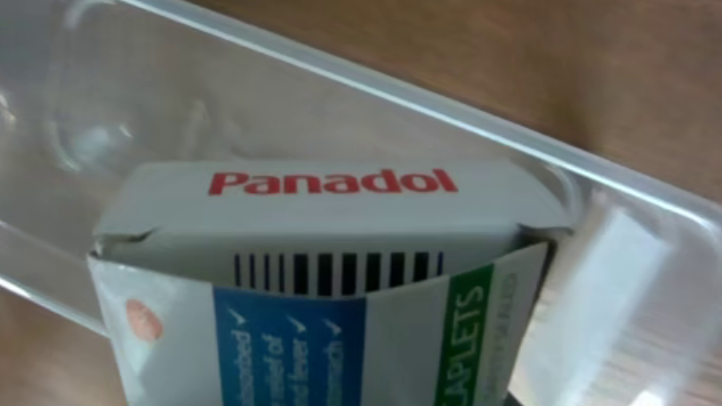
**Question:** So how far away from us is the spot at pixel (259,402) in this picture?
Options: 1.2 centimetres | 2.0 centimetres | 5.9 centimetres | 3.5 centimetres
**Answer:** 5.9 centimetres

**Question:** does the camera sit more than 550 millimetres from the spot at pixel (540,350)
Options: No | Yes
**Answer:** No

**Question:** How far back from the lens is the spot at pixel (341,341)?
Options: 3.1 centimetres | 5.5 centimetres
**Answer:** 5.5 centimetres

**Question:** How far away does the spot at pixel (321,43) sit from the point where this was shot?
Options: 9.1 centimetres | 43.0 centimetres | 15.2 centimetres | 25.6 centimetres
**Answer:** 25.6 centimetres

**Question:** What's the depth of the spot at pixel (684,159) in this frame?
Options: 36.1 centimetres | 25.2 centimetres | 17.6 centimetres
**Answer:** 25.2 centimetres

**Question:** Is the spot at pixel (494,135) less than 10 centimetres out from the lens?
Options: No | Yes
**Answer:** No

